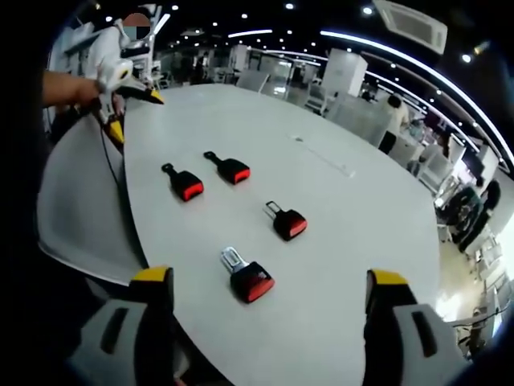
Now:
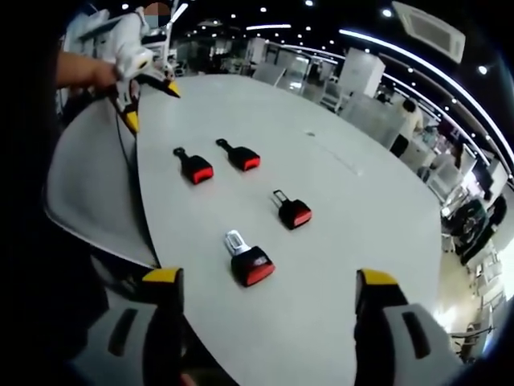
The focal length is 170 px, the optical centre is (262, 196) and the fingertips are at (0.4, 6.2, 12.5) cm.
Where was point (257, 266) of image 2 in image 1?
[257, 282]
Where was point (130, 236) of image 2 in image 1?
[125, 260]
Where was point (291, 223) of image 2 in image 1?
[286, 235]
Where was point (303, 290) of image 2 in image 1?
[305, 301]
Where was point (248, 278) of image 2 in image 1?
[249, 294]
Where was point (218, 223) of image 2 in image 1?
[213, 239]
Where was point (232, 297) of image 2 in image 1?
[234, 314]
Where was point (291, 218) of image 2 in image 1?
[287, 229]
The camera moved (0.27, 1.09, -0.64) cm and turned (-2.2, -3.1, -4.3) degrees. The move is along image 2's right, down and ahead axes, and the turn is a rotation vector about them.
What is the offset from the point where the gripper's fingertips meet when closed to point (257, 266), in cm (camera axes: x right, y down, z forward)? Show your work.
Match in image 1: (257, 282)
Lens distortion: small
With the camera's turn undone = (257, 282) rotated by (2.2, 3.1, 4.3) degrees = (260, 274)
Shift in y = 274 - 266 = 8 px, too small to triangulate
Depth by eye: about 21.8 cm
Right of the camera: about -0.7 cm
Down from the camera: about 9.5 cm
From the fingertips = (right, down, depth) - fingertips = (-0.7, 9.5, 21.8) - (0.4, 6.2, 12.5) = (-1.1, 3.3, 9.3) cm
If I closed now, would that point be between the fingertips? no
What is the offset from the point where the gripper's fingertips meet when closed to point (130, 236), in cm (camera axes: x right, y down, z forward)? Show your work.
Match in image 1: (125, 260)
Lens distortion: too large to triangulate
Depth by eye: about 20.7 cm
Right of the camera: about -21.2 cm
Down from the camera: about 6.3 cm
From the fingertips = (right, down, depth) - fingertips = (-21.2, 6.3, 20.7) - (0.4, 6.2, 12.5) = (-21.6, 0.1, 8.2) cm
If I closed now, would that point be between the fingertips? no
